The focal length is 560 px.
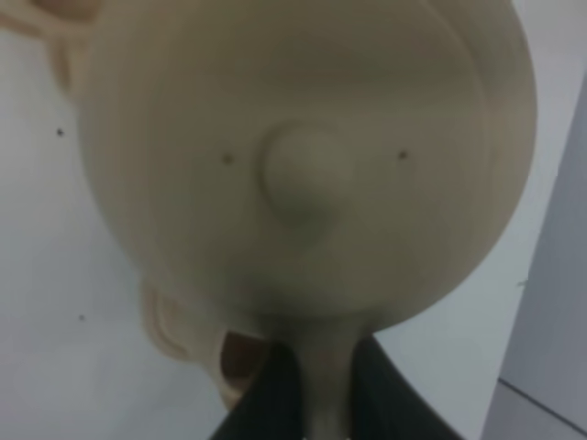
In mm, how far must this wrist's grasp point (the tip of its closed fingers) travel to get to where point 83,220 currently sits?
123

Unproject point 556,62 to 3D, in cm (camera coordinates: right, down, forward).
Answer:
(17.4, -10.6, 37.7)

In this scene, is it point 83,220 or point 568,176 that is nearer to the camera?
point 83,220

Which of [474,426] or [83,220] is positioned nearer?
[83,220]

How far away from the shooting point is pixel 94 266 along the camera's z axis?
0.216 metres

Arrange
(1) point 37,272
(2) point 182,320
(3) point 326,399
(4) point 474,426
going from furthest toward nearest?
(4) point 474,426
(2) point 182,320
(1) point 37,272
(3) point 326,399

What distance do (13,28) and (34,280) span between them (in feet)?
0.286

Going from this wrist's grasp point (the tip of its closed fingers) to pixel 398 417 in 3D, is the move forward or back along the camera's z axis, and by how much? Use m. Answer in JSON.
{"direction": "back", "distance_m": 0.036}

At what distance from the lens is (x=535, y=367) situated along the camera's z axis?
574 millimetres

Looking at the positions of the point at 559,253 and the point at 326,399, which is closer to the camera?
the point at 326,399

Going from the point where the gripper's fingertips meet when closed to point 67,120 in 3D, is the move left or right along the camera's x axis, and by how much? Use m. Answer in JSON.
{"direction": "left", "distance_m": 0.081}

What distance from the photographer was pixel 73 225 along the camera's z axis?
20.6 centimetres

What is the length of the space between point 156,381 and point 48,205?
9.7 cm

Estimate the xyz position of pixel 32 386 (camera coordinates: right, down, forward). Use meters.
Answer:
(-0.102, 0.064, 0.218)

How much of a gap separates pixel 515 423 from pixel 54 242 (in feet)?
1.739

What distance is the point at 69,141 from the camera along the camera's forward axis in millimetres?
195

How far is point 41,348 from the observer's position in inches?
8.48

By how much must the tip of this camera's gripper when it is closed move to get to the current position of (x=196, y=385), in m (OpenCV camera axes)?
(-0.049, 0.048, 0.147)

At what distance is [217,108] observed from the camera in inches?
4.89

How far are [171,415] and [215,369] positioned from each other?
52 mm

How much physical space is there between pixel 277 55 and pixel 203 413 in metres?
0.206

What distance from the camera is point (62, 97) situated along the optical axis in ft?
0.623

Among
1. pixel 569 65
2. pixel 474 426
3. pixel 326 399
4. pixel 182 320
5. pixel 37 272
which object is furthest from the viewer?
pixel 474 426

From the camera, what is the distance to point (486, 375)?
18.37 inches

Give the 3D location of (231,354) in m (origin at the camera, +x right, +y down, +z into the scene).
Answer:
(-0.026, 0.054, 0.227)

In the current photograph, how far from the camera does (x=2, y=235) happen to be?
19.3cm
